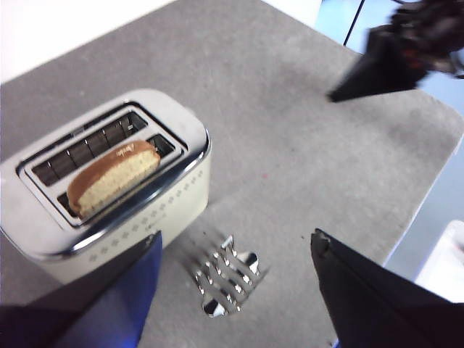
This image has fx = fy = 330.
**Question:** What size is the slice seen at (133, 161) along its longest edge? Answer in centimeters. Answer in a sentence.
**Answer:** Physically, the slice seen at (133, 161) is about 10.5 centimeters in length.

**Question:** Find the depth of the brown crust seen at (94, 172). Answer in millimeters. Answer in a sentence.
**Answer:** The depth of the brown crust seen at (94, 172) is 328 millimeters.

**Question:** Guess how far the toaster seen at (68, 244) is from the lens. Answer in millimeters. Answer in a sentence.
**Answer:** The toaster seen at (68, 244) lies at roughly 338 millimeters from the camera.

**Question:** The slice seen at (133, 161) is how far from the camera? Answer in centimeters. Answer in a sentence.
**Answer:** Along the camera's viewing axis, the slice seen at (133, 161) is 35.8 centimeters out.

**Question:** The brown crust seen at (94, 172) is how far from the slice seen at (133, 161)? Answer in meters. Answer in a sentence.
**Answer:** The brown crust seen at (94, 172) lies at a distance from the slice seen at (133, 161) of about 0.043 meters.

